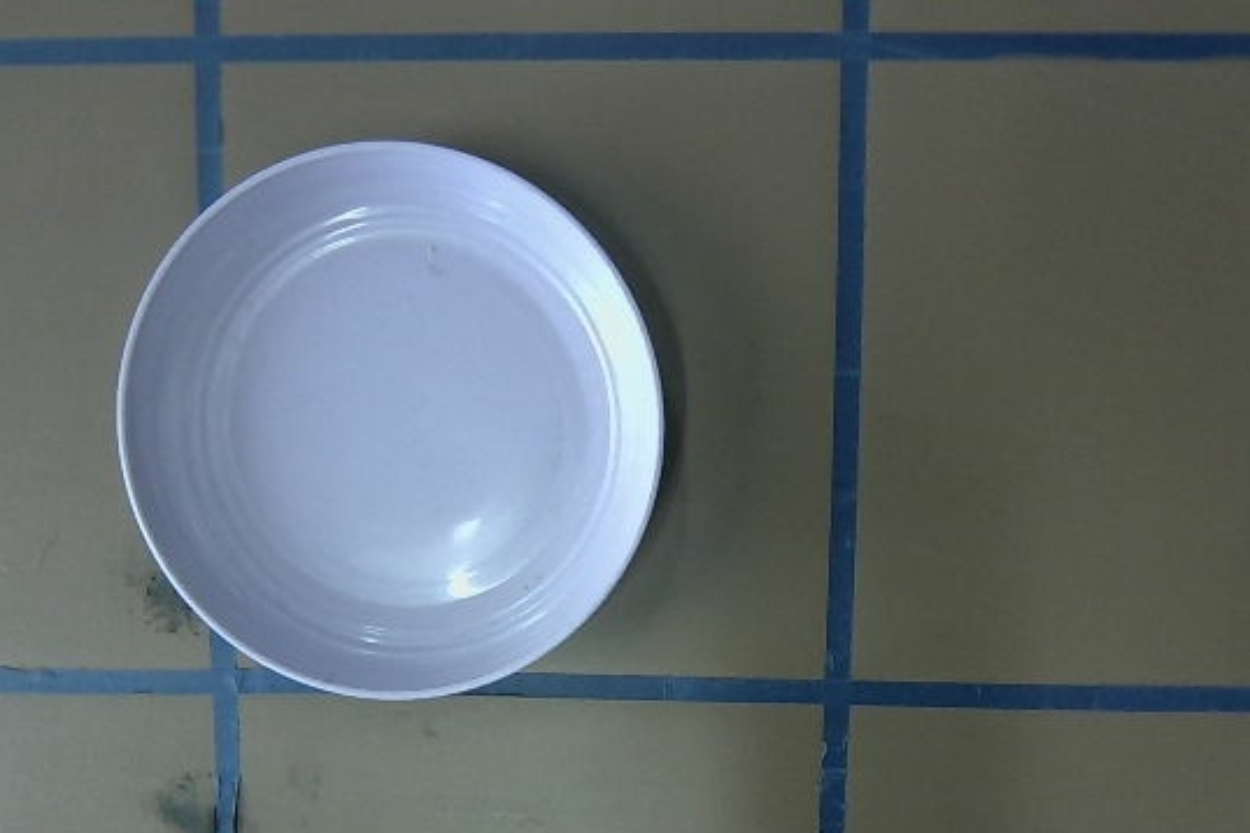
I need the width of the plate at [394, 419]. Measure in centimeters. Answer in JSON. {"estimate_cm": 19.8}
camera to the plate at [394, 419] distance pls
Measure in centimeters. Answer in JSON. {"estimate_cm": 41.0}
